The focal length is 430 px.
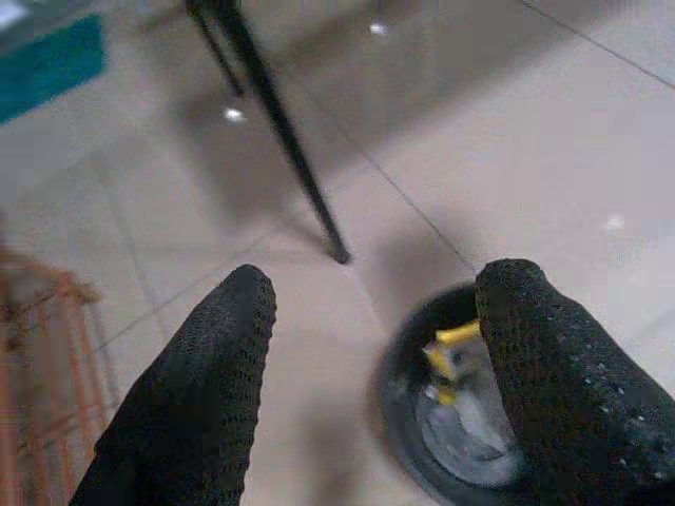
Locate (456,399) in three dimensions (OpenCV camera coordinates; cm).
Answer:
(17.6, 22.5, 65.4)

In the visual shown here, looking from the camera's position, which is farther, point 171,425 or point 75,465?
point 75,465

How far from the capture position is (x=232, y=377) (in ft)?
0.233

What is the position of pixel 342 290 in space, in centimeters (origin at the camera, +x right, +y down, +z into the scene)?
(0.3, 7.3, 80.8)

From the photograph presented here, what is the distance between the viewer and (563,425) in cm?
6.3

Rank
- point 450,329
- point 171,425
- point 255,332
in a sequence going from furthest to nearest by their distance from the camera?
point 450,329 → point 255,332 → point 171,425

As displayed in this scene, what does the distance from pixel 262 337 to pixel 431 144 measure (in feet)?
2.883

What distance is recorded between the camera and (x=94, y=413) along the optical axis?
2.537 feet

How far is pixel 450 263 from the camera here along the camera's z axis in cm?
79.4

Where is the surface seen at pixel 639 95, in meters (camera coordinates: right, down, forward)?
(0.600, -0.314, 0.857)

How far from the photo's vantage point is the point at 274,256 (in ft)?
2.832

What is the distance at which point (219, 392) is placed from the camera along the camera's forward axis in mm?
68

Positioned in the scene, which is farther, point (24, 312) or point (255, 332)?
point (24, 312)

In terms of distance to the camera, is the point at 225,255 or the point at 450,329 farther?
the point at 225,255

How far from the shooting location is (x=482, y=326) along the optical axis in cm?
9.6

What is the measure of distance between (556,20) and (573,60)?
0.130 metres

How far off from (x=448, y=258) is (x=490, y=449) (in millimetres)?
328

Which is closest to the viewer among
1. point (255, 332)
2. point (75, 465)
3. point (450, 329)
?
point (255, 332)

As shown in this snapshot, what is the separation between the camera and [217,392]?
0.067 meters

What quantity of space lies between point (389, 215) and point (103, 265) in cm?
62.9

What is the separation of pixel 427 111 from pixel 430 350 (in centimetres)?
58.0

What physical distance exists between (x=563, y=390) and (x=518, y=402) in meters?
0.015

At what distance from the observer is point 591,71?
90.2 cm
